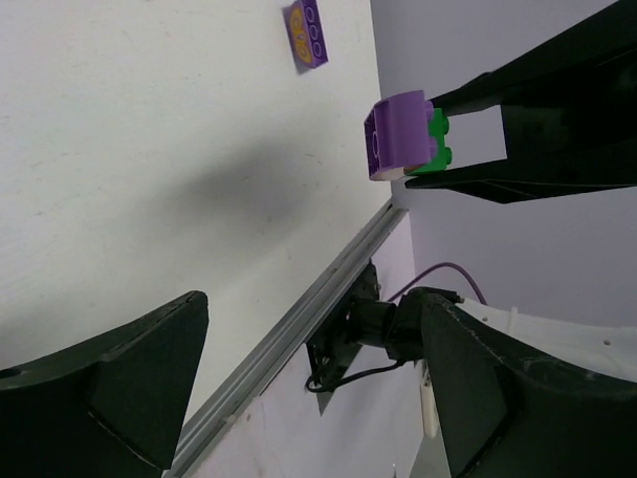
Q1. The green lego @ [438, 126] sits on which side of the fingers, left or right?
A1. Right.

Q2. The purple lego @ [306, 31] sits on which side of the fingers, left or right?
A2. Left.

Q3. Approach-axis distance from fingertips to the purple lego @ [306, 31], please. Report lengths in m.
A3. About 0.344 m.

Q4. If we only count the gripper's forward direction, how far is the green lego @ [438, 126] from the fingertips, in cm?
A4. About 10.0 cm.

